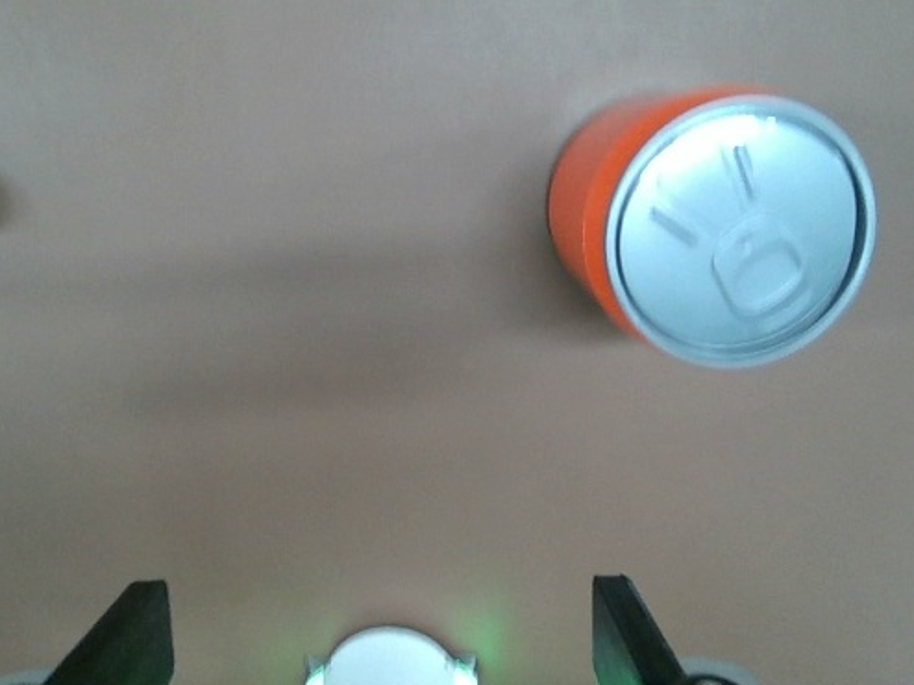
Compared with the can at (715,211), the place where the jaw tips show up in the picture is lower.
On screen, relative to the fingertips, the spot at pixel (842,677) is lower.
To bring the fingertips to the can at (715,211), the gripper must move 0.187 m to the right, 0.098 m up and 0.282 m forward.
